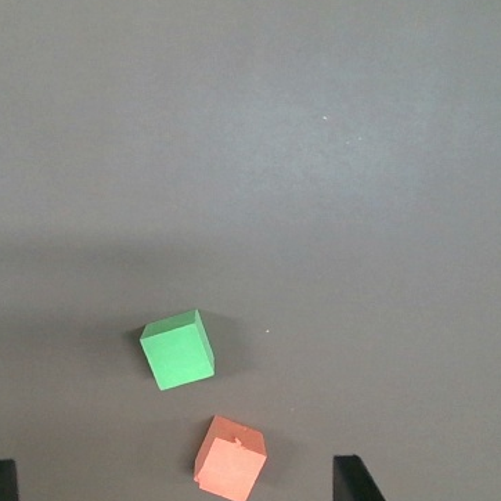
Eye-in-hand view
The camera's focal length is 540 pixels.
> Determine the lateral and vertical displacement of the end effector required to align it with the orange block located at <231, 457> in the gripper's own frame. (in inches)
right by 1.4 inches; down by 7.3 inches
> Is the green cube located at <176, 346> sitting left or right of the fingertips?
left
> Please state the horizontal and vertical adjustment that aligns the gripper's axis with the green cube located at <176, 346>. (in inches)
left by 0.9 inches; down by 2.5 inches
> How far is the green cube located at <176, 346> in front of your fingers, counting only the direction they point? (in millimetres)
380 millimetres
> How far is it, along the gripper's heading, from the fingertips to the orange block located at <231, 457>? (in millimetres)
384 millimetres
